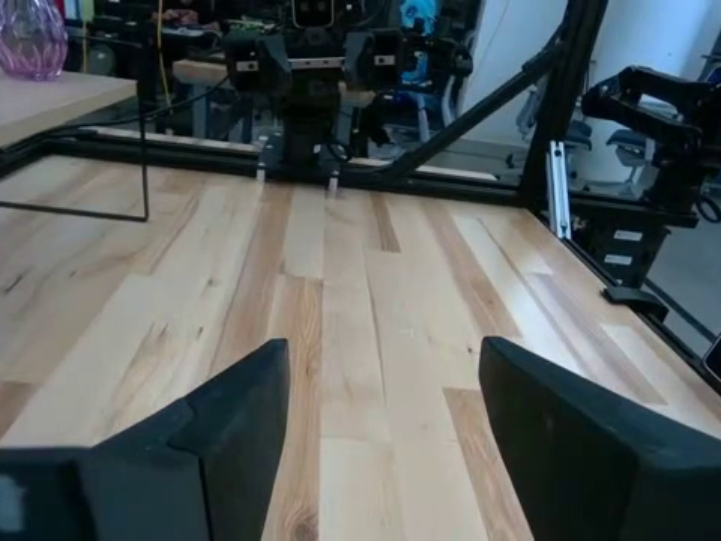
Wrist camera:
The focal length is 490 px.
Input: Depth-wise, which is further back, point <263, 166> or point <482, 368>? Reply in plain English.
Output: Depth comparison of point <263, 166> and point <482, 368>: the farther is point <263, 166>.
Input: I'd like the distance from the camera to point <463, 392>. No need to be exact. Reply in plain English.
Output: Relative to the camera, point <463, 392> sits at a depth of 0.35 m.
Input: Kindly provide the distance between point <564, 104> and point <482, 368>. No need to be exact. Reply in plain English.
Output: A straight line from point <564, 104> to point <482, 368> would be 0.70 m long.
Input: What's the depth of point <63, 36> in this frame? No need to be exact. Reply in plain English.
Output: Point <63, 36> has a depth from the camera of 0.40 m.
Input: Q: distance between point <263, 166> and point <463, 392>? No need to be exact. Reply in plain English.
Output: The 3D distance between point <263, 166> and point <463, 392> comes to 0.47 m.
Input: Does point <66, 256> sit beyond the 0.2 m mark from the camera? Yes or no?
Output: yes
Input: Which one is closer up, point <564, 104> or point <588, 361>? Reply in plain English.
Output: Of point <588, 361> and point <564, 104>, the one nearer the lens is point <588, 361>.
